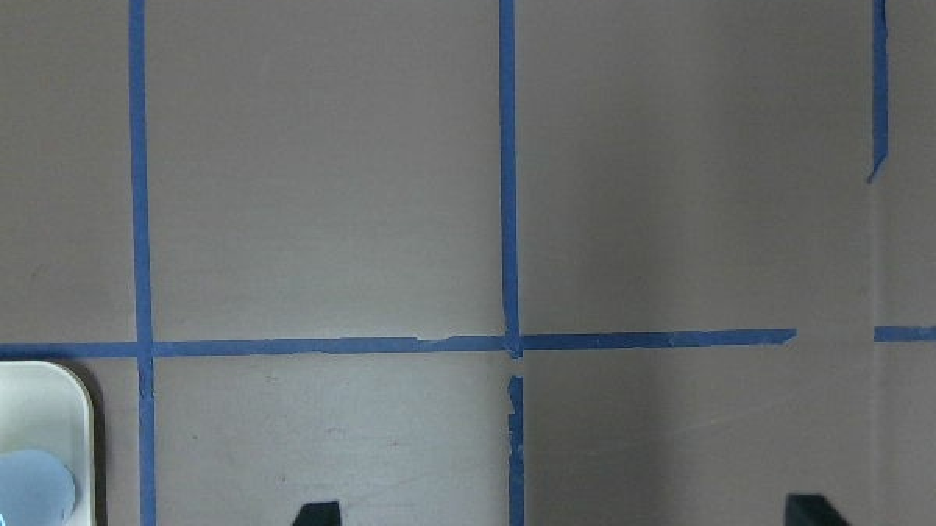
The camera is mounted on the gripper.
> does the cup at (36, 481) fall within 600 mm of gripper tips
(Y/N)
Y
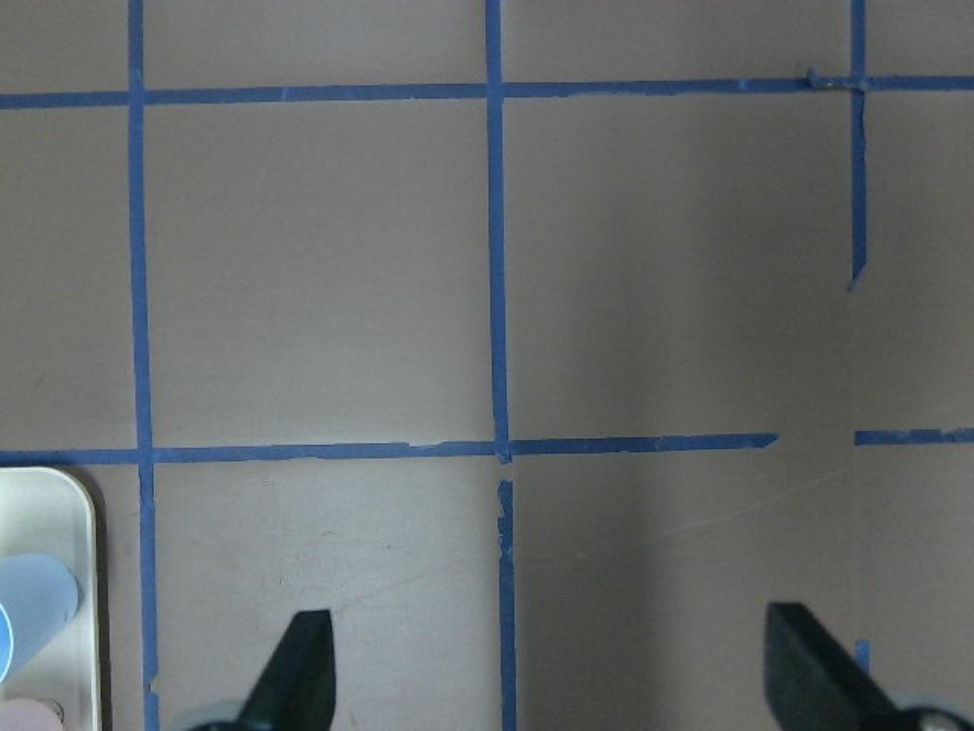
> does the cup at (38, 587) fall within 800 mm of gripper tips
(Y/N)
Y
